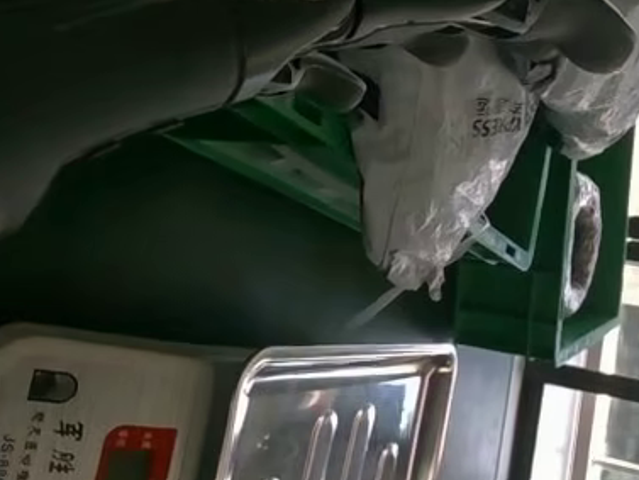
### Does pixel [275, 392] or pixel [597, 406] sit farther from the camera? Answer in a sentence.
The more distant is pixel [597, 406].

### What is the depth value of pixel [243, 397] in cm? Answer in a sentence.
Its depth is about 30.3 cm.

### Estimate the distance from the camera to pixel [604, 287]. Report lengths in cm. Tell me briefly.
About 73.7 cm.

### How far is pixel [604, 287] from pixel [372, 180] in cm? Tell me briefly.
Straight line: 51.8 cm.

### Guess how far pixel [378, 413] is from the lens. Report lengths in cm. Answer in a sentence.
It's roughly 41.9 cm from the lens.

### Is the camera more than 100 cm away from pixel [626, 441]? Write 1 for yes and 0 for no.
1

